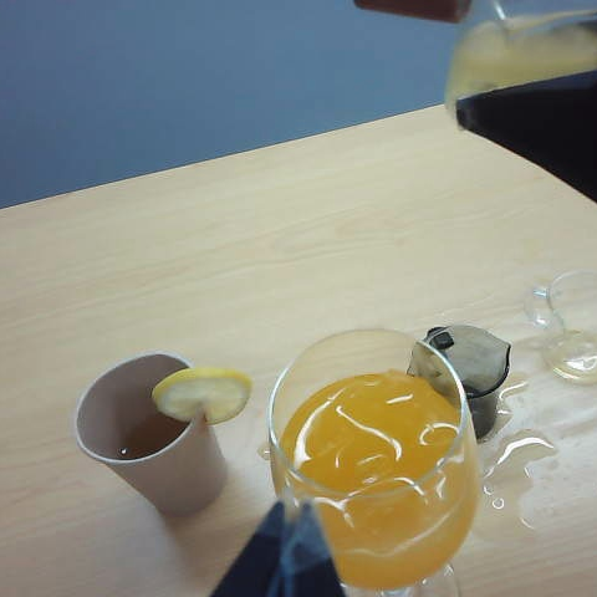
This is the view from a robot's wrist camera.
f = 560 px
does the tool need to go right to center on the lemon slice
(yes/no)

no

In gripper-forward terms, how far away is the lemon slice from the tips in cm? Just the number.

18.5

